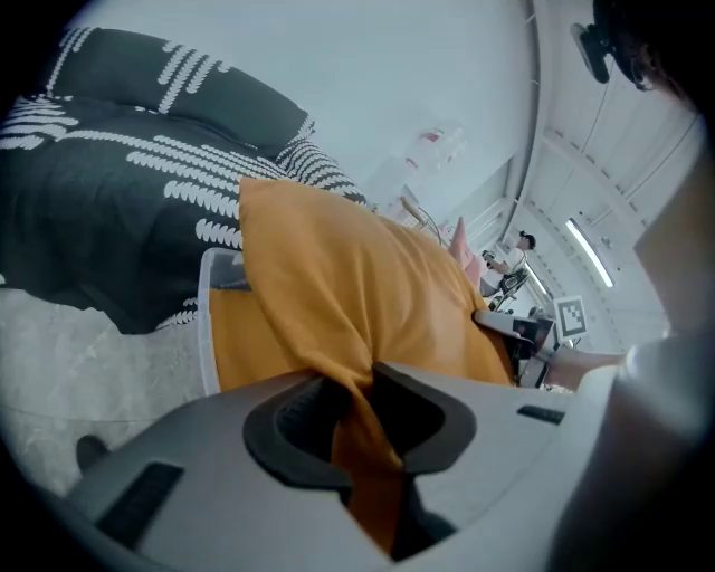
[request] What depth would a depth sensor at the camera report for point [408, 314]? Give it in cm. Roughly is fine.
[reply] 13 centimetres
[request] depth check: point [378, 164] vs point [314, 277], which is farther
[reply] Point [378, 164]
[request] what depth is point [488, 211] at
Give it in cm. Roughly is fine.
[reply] 287 centimetres
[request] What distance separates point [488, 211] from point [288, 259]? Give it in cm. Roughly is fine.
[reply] 426 centimetres
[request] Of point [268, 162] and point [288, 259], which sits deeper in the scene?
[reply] Point [268, 162]
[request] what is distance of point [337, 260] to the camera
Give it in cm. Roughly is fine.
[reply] 12 centimetres
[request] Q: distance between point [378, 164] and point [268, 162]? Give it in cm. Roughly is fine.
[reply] 79 centimetres
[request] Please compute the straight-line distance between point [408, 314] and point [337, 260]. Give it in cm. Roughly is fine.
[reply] 7 centimetres
